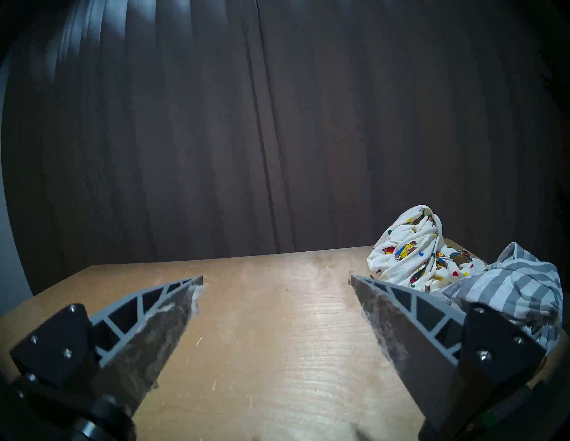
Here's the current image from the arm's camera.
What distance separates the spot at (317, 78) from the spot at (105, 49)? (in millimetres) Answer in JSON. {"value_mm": 1313}
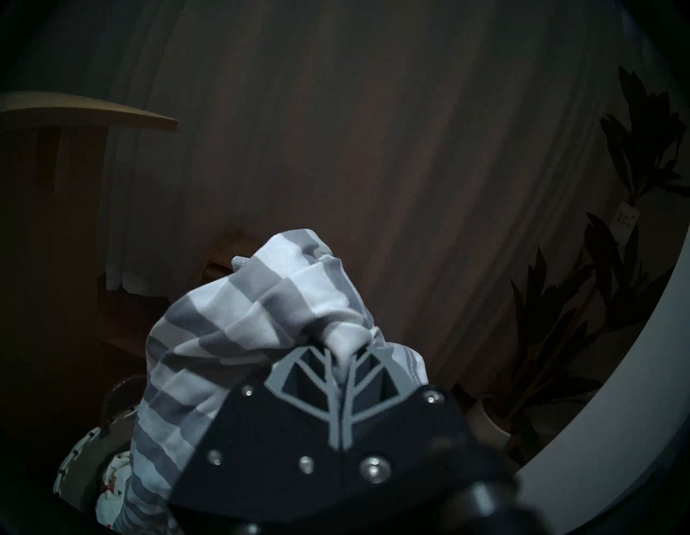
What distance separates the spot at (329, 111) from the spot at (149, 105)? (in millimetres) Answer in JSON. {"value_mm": 648}
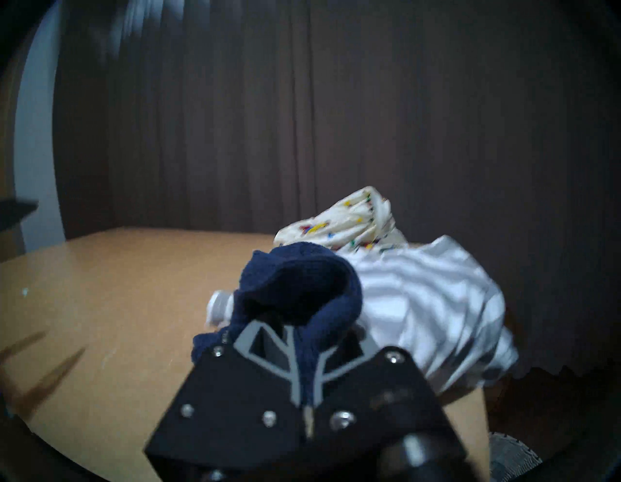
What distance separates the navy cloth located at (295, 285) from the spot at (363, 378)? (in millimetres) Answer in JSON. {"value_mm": 48}
